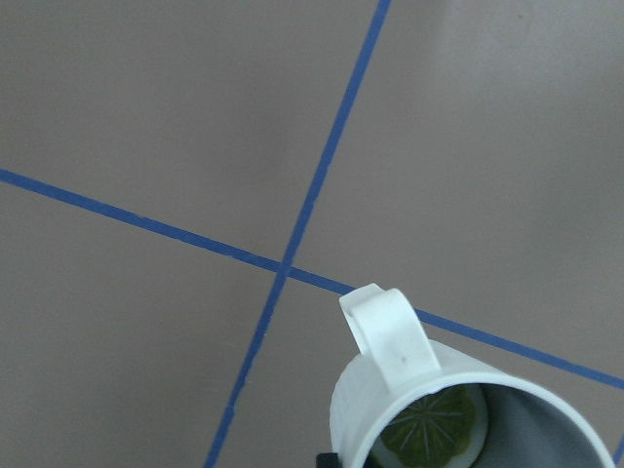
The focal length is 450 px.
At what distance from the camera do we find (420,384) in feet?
0.49

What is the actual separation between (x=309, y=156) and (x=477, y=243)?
0.564ft

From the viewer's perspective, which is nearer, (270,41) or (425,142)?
(270,41)

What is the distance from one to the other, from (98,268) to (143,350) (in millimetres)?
80

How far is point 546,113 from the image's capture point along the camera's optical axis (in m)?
0.41

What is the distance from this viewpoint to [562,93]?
0.40m

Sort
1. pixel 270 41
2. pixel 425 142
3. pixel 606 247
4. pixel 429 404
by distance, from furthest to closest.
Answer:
pixel 606 247
pixel 425 142
pixel 270 41
pixel 429 404

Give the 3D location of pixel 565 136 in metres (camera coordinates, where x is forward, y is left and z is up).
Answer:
(0.409, -0.229, 0.091)

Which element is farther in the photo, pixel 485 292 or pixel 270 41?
pixel 485 292

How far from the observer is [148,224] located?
380mm

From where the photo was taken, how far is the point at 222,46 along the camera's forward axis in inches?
14.52

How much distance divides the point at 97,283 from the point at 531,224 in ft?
1.27

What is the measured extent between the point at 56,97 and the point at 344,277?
279mm

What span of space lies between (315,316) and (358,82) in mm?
206

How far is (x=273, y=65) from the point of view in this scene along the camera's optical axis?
0.38 meters

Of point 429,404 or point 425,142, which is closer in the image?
point 429,404

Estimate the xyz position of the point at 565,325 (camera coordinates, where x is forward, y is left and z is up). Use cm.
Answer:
(43.4, -24.3, -8.5)

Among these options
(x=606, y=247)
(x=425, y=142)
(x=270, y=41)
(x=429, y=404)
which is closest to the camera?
(x=429, y=404)

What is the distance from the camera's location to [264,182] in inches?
15.21

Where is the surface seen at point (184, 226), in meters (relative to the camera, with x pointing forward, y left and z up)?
(0.384, 0.108, 0.008)

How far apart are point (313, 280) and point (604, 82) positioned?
0.32 metres

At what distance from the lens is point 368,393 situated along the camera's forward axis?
16.4 cm

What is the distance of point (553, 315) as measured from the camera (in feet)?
1.41
